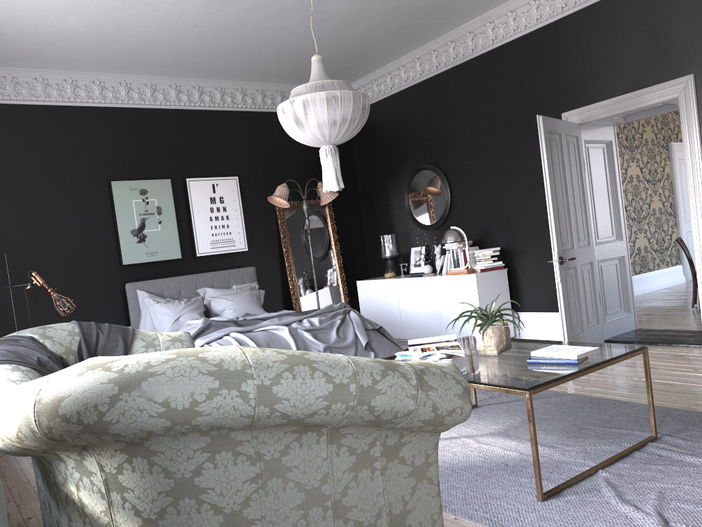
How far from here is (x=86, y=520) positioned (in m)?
1.89

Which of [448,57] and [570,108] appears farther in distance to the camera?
[448,57]

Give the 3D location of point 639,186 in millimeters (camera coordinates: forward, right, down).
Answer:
(10339, 4915, -1507)

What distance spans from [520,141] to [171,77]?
15.0ft

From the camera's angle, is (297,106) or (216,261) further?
(216,261)

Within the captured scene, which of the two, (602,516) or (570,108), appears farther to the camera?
(570,108)

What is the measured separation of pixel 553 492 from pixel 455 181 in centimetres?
558

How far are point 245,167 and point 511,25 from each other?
3.99 meters

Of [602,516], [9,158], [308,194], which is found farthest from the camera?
[308,194]

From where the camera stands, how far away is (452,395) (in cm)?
188

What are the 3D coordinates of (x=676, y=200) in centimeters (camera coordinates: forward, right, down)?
(1094, 587, -136)

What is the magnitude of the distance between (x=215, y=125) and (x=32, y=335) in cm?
571

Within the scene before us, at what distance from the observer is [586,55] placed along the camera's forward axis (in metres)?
6.34

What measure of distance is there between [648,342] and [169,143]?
626 cm

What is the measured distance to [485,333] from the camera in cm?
383

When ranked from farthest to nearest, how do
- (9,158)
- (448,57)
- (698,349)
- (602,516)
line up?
(448,57), (9,158), (698,349), (602,516)

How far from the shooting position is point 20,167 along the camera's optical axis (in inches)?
277

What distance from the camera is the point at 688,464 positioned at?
3.18 meters

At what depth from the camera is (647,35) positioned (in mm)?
5806

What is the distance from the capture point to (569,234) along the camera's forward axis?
239 inches

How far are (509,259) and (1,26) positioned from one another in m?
6.00

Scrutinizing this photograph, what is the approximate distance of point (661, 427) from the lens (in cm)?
378

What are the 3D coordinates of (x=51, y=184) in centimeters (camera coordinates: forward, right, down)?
(723, -356, -109)
